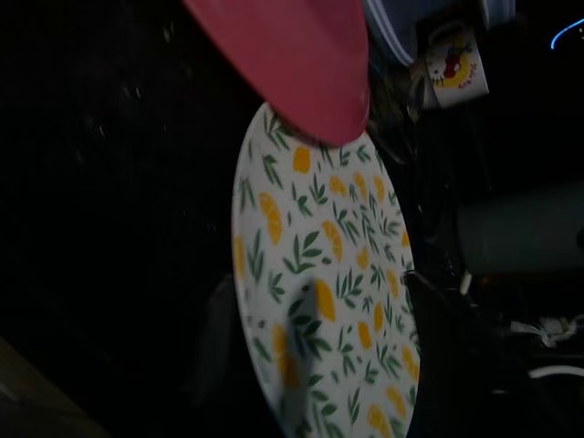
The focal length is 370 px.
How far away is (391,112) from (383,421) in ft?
0.909

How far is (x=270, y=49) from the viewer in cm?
16.7

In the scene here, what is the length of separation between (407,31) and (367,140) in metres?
0.226

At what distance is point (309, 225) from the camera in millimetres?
190

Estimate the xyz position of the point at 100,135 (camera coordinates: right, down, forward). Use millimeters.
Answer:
(-59, -25, 114)

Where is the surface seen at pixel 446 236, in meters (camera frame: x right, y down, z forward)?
(0.188, 0.024, 0.456)

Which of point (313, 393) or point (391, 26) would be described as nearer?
point (313, 393)

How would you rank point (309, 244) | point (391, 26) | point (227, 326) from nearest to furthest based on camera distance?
point (227, 326), point (309, 244), point (391, 26)

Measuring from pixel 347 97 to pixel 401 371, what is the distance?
164 mm

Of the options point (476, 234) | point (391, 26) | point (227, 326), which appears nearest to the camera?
point (227, 326)

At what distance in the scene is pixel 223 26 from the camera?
0.141m

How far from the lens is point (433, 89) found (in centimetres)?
46.5

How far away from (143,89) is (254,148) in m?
0.045

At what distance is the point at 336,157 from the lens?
0.231 meters

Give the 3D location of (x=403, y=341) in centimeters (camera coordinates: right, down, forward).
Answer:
(6.1, 6.9, 20.4)

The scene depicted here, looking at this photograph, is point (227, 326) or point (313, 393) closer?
point (227, 326)

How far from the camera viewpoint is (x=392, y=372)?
19.7 cm

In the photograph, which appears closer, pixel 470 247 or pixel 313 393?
pixel 313 393

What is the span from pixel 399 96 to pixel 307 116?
0.793ft

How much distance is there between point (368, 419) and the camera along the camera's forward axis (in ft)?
0.590

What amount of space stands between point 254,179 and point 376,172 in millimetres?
135

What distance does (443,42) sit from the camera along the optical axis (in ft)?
1.498

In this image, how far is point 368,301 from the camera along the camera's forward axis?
0.198 metres
